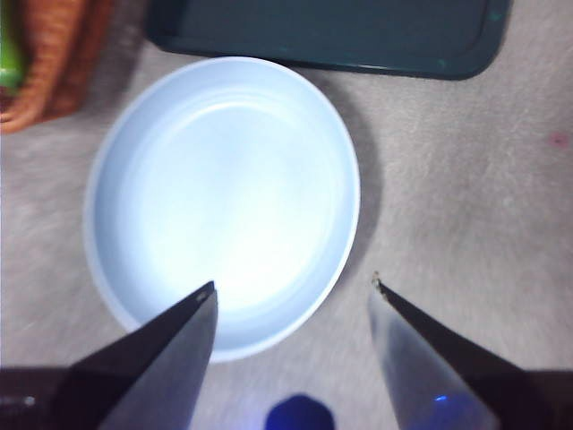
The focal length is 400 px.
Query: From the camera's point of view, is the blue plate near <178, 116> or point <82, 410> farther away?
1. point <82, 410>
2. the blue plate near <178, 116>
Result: 2.
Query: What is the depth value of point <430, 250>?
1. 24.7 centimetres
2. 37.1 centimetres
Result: 1.
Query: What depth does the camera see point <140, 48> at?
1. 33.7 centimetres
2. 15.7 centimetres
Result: 1.
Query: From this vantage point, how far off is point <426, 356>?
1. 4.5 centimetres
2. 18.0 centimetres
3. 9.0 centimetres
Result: 3.
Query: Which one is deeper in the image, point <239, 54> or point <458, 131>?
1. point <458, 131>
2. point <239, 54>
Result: 2.
